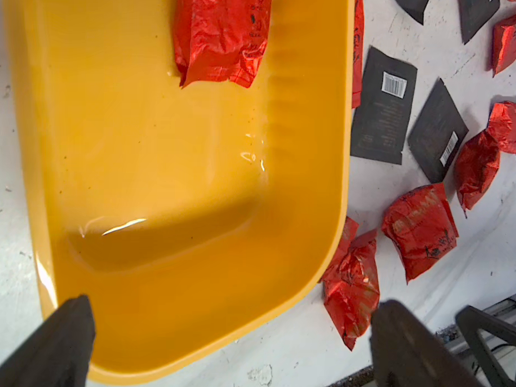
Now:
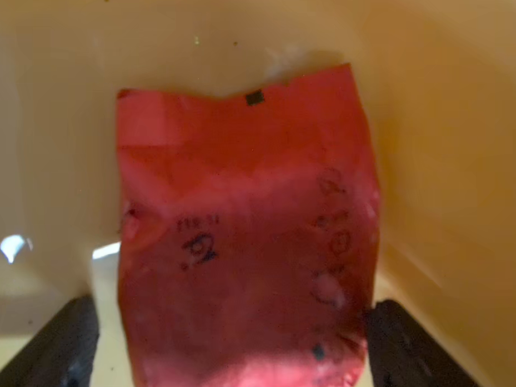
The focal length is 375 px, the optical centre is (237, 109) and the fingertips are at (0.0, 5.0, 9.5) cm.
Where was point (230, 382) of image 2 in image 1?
[223, 16]
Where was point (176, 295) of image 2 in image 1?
out of view
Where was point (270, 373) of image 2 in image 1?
[237, 20]
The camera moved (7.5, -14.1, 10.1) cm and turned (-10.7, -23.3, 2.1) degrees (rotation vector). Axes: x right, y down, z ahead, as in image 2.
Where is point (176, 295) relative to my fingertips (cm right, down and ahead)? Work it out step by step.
Same point in image 1: out of view, so can't triangulate
Depth ≈ 7.9 cm
Right of the camera ≈ -1.3 cm
Down from the camera ≈ 3.7 cm
Offset = (right, down, depth) − fingertips = (-1.3, 3.7, 7.9) − (0.0, 5.0, 9.5) = (-1.3, -1.3, -1.6) cm
Would closing now pinch that exact spot? no
